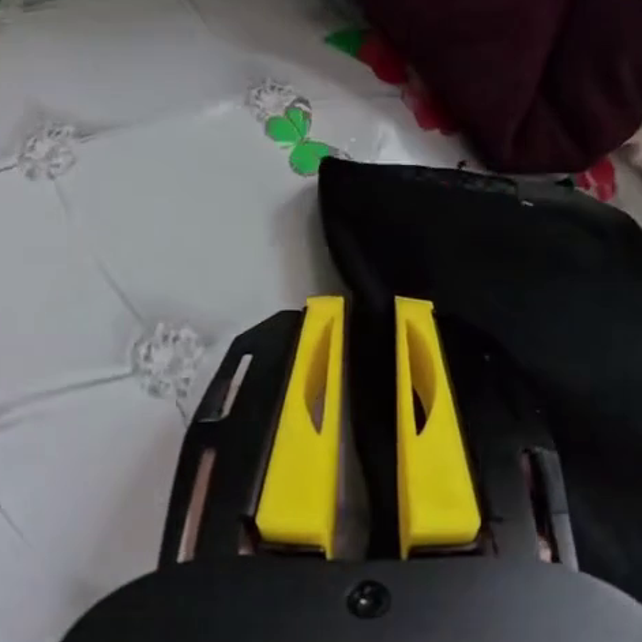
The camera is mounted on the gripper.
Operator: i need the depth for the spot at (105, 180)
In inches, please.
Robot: It's about 6.6 in away.
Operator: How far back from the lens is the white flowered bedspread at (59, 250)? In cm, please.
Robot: Roughly 15.8 cm.
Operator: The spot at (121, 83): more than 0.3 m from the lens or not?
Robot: No.
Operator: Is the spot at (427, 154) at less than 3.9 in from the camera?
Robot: No.
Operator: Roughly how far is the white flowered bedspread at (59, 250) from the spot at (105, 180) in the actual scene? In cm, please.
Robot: Around 4.0 cm.
